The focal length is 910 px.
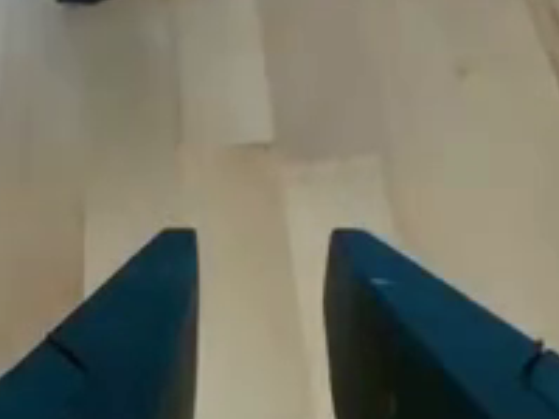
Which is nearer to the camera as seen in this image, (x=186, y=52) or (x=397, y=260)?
(x=397, y=260)

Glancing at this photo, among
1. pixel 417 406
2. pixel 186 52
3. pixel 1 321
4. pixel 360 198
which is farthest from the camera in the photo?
pixel 186 52

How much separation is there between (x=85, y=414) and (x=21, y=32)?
45.6cm

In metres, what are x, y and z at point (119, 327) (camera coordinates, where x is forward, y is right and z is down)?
(0.077, -0.014, 0.010)

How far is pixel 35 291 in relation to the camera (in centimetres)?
40.3

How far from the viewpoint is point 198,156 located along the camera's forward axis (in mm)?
440

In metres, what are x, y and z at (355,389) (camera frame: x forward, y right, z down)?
(0.094, 0.007, 0.018)

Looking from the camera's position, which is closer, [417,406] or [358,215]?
[417,406]

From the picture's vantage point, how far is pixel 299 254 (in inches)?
16.17

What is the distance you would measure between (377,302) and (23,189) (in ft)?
1.218

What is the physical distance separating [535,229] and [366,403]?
0.342m

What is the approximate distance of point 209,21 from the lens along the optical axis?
1.601 feet

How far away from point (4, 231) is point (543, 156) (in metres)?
0.254

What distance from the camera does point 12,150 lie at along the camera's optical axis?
1.455 feet

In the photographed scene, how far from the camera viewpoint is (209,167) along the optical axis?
0.436 metres

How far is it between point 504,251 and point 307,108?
4.56 inches

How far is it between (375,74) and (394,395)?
0.394 m

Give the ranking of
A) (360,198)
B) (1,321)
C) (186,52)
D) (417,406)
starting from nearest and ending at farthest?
(417,406)
(1,321)
(360,198)
(186,52)

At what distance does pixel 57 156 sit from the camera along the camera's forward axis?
44.1 centimetres

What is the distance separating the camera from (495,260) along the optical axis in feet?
1.339

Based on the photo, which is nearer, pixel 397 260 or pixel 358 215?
pixel 397 260

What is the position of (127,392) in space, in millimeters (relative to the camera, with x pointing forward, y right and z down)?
(66, -11, 13)

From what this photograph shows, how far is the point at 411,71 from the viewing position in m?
0.465
